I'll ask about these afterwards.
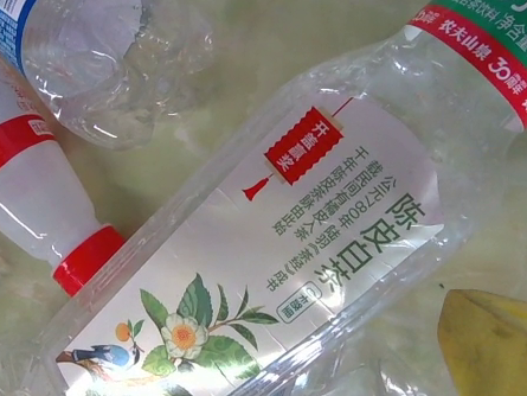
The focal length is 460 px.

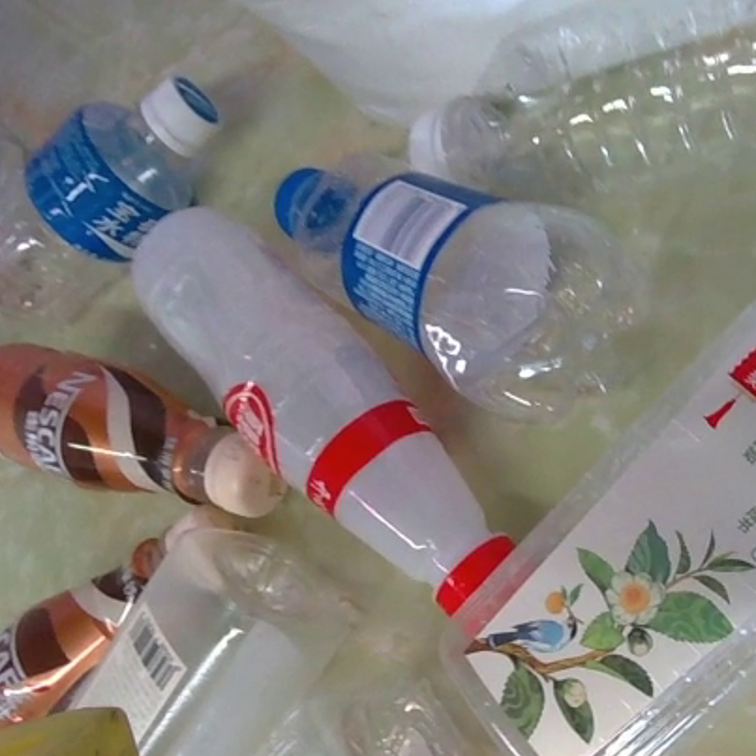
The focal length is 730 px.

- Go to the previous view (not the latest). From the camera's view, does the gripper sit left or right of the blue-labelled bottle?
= right
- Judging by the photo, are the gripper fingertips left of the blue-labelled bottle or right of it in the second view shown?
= left
